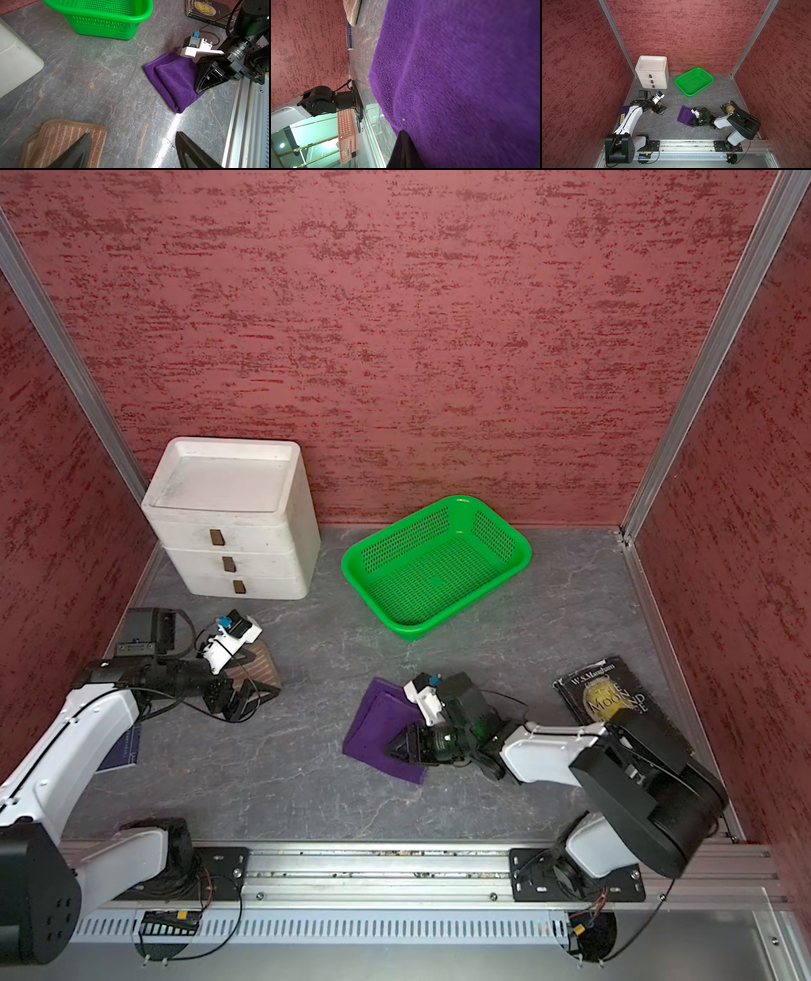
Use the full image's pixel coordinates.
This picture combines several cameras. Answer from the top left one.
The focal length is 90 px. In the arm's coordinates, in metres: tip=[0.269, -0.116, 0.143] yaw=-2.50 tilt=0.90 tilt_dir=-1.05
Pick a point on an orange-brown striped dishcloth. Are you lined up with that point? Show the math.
Orange-brown striped dishcloth: at (58, 138)
Going straight down, the gripper lands at: (125, 132)
Gap right in the image ≈ -0.129 m
Gap up in the image ≈ -0.009 m
Image right, in the arm's axes = (cos(yaw), sin(yaw)) = (cos(-2.50), sin(-2.50)) = (-0.801, -0.598)
Image up, in the arm's axes = (-sin(yaw), cos(yaw)) = (0.598, -0.801)
Move = gap right * image right + gap up * image up = -0.129 * (-0.801, -0.598) + (-0.009) * (0.598, -0.801) = (0.098, 0.084) m
Goal = tip + move = (0.269, -0.116) + (0.098, 0.084) = (0.367, -0.032) m
Length of the move = sqrt(0.098^2 + 0.084^2) = 0.129 m
Lined up (within 0.02 m)? 0.129 >= 0.02, so no
